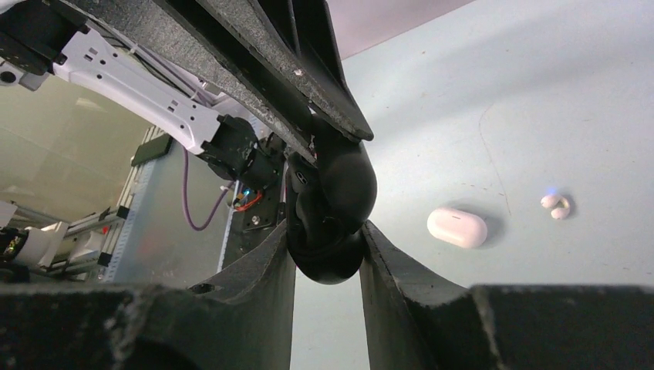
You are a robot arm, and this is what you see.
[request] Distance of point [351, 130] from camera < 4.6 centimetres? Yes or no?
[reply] no
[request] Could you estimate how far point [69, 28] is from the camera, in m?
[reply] 0.379 metres
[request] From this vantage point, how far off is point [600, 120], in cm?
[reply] 36.7 centimetres
